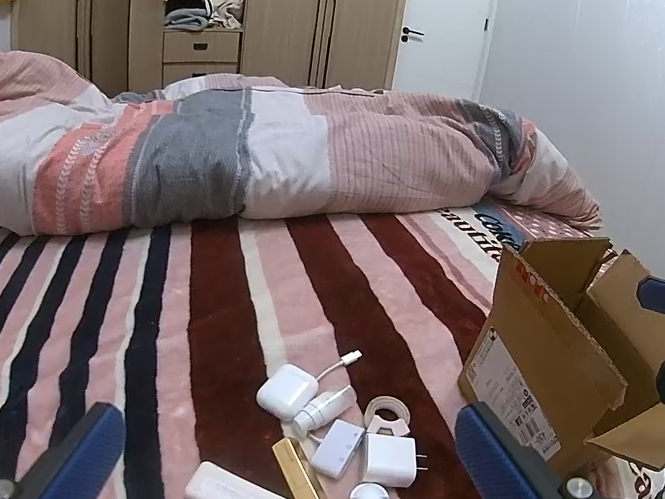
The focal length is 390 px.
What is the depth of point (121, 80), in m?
1.726
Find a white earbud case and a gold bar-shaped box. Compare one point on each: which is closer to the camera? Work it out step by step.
White earbud case: pixel (288, 392), depth ≈ 34.5 cm
Gold bar-shaped box: pixel (307, 486), depth ≈ 27.9 cm
Compare the depths: 27.9 < 34.5
Answer: gold bar-shaped box
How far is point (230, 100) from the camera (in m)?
0.856
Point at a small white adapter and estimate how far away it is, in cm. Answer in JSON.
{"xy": [339, 448], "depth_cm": 30.7}
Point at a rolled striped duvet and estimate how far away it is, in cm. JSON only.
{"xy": [229, 158], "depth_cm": 56.1}
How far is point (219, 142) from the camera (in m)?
0.579
